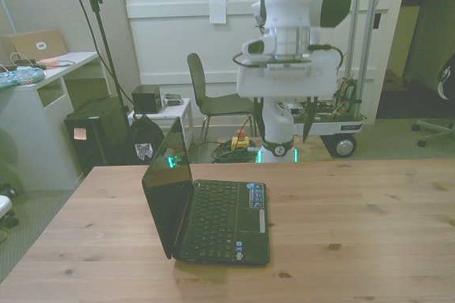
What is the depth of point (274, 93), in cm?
64.0
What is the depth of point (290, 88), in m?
0.631
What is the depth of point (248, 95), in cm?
64.8
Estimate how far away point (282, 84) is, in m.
0.630
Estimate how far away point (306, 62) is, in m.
0.607
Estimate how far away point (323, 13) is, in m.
0.625
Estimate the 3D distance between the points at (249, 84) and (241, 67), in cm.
3.6
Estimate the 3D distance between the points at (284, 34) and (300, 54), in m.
0.047
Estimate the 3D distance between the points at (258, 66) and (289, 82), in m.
0.070
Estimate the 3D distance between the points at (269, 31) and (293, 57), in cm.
6.5
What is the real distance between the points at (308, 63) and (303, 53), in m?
0.027
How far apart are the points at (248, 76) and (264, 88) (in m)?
0.041
